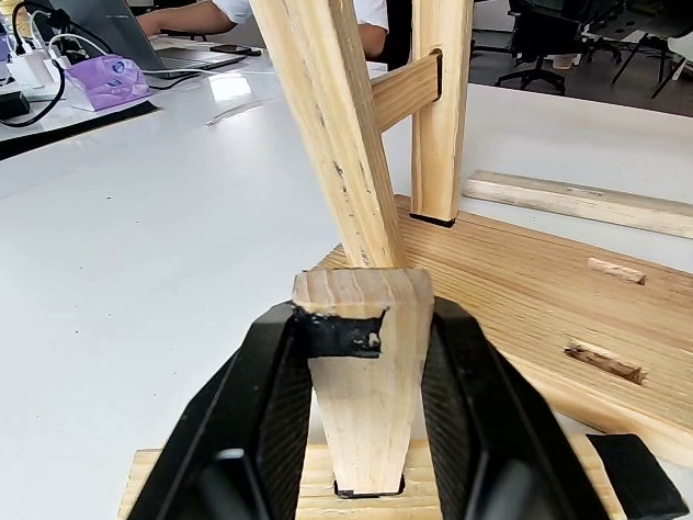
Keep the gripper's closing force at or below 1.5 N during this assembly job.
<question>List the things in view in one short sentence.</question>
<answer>A black gripper, several pieces of wood, a white table, a laptop, a purple package, cables, a phone, office chairs and part of a person are in view.</answer>
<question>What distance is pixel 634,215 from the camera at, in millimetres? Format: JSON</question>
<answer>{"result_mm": 273}</answer>
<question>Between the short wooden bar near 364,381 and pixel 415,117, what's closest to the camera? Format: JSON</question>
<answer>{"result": "short wooden bar near 364,381"}</answer>
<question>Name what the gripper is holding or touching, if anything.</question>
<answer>A light wooden piece with a black patch</answer>
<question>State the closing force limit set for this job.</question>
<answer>The closing force limit is 1.5 N.</answer>
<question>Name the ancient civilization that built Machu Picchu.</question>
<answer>The Inca</answer>
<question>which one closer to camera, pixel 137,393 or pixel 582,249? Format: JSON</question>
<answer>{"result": "pixel 137,393"}</answer>
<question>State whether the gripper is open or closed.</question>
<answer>Partly open, closed around an object</answer>
